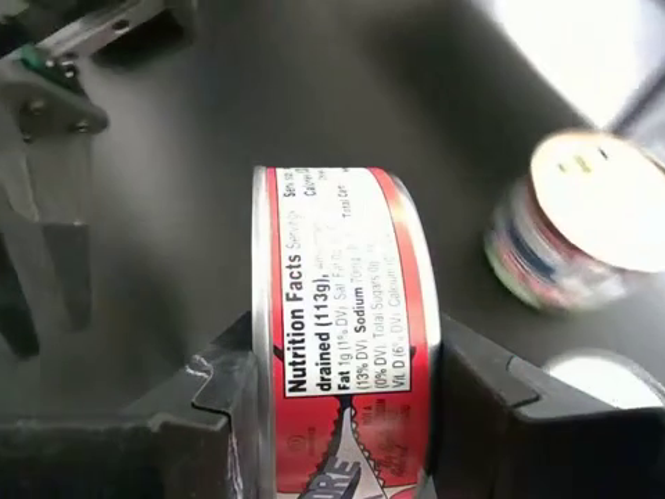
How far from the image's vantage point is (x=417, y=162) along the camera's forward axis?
340 millimetres

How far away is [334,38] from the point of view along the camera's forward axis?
39.4 centimetres

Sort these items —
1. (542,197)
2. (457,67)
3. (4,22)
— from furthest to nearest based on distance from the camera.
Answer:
(457,67) → (542,197) → (4,22)

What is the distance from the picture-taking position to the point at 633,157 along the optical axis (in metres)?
0.26

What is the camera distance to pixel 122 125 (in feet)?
1.09

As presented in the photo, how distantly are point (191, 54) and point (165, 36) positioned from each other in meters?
0.24

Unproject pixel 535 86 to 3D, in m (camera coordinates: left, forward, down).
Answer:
(-0.171, 0.389, -0.138)

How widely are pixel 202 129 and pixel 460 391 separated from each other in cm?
31.0

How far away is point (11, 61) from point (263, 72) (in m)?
0.27

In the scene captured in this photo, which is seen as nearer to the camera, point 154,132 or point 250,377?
point 250,377

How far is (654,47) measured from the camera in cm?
42.5

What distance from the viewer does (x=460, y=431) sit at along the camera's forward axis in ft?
0.25

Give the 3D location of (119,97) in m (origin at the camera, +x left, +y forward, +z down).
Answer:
(0.169, 0.345, -0.121)

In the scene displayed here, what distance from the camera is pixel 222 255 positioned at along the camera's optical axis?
0.29m

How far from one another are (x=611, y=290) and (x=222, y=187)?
0.25m

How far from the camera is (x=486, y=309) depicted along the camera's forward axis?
293 mm

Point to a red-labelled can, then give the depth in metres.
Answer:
(340,319), 0.077 metres

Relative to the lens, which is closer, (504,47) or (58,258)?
(58,258)
